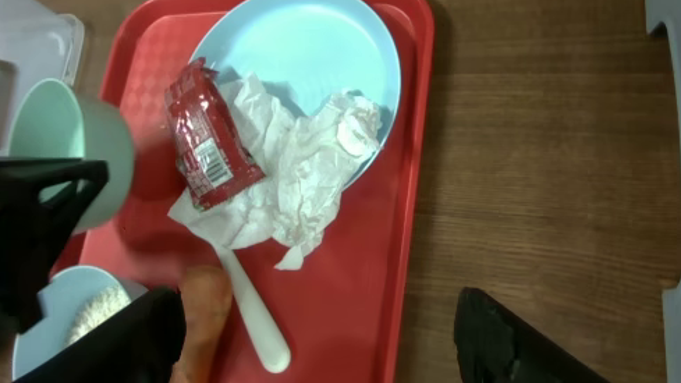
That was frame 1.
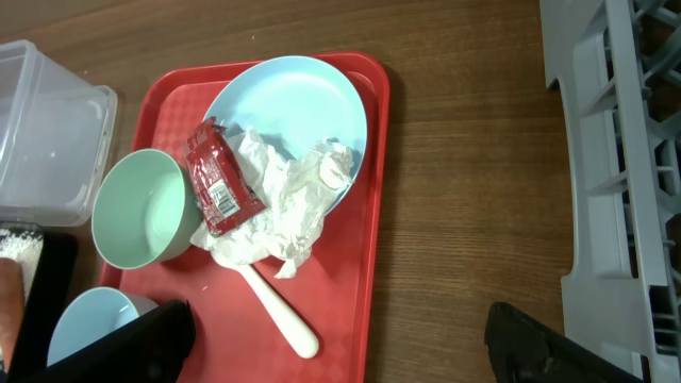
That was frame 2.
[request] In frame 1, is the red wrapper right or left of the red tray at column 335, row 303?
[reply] left
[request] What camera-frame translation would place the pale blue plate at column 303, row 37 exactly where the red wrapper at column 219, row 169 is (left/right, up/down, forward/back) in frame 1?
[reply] left by 0.057 meters / down by 0.104 meters / back by 0.046 meters
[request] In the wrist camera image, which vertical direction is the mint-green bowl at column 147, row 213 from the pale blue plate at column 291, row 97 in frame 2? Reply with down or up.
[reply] down
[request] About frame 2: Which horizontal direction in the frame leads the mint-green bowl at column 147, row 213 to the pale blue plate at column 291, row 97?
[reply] right
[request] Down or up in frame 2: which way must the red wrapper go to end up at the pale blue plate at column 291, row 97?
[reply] up
